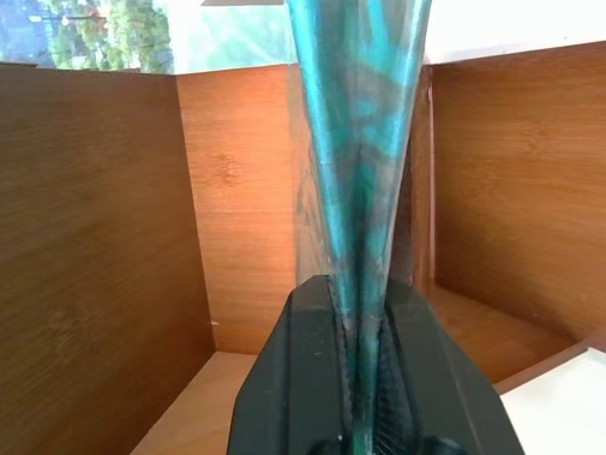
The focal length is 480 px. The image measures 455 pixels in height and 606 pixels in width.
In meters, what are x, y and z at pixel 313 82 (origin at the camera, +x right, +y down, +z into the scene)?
(0.002, -0.021, 0.070)

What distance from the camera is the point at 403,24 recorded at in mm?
71

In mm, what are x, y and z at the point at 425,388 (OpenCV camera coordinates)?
(17, 22, 64)

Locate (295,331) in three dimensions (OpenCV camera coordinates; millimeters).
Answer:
(-1, 16, 71)

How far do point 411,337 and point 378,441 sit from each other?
1.8 centimetres

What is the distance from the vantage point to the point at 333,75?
7.1 centimetres

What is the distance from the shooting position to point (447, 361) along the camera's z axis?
0.219ft

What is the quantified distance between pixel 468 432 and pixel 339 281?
28mm

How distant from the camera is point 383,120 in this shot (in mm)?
72

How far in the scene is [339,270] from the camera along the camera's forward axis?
0.074 metres

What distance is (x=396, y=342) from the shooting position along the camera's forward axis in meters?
0.069

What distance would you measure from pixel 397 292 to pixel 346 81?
0.113 feet

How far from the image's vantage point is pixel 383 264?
0.073 m

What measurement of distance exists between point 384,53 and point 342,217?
2.5 cm

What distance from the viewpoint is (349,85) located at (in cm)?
7.2

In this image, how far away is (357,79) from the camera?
0.073 m

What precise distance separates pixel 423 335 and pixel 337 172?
2.8cm
